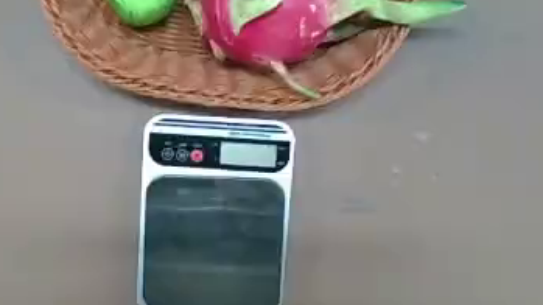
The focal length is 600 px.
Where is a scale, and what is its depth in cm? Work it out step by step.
Pixel: (217, 173)
Edges: (141, 213), (287, 221)
Apparent size = sqrt((287 - 141)^2 + (221 - 213)^2) = 146 px
True size: about 14.5 cm
Depth = focal length * true size / apparent size = 600 * 14.5 / 146 = 59.6 cm
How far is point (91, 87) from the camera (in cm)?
60.8
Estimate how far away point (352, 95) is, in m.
0.600
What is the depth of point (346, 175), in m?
0.610
